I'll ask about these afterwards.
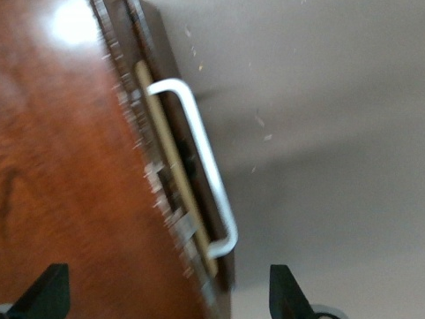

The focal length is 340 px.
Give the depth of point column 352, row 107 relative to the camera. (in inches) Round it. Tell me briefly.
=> The camera depth at point column 352, row 107 is 17 in.
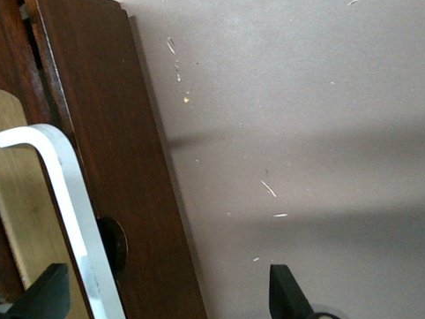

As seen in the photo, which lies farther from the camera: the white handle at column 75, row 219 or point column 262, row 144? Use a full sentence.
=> In this photo, of the white handle at column 75, row 219 and point column 262, row 144, the more distant one is point column 262, row 144.
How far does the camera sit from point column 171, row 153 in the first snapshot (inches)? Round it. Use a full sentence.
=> The camera depth at point column 171, row 153 in the first snapshot is 11 in.
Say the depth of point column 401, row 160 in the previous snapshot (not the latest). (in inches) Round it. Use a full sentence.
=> The distance from the camera to point column 401, row 160 in the previous snapshot (not the latest) comes out to 18 in.
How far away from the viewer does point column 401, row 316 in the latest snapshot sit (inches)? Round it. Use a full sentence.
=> Relative to the camera, point column 401, row 316 in the latest snapshot sits at a depth of 11 in.
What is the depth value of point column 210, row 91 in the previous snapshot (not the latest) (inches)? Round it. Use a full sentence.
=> Point column 210, row 91 in the previous snapshot (not the latest) has a depth from the camera of 17 in.
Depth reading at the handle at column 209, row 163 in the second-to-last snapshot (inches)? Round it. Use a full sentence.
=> The camera sees the handle at column 209, row 163 in the second-to-last snapshot at a depth of 11 in.
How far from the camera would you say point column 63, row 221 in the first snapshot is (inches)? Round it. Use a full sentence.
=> The distance from the camera to point column 63, row 221 in the first snapshot comes out to 10 in.
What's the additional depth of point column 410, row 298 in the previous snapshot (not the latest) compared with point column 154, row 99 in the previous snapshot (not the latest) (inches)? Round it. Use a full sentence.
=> Point column 410, row 298 in the previous snapshot (not the latest) is farther from the camera than point column 154, row 99 in the previous snapshot (not the latest) by 10 in.
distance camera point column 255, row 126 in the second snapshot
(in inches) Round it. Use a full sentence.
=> The camera is separated from point column 255, row 126 in the second snapshot by 11 in.
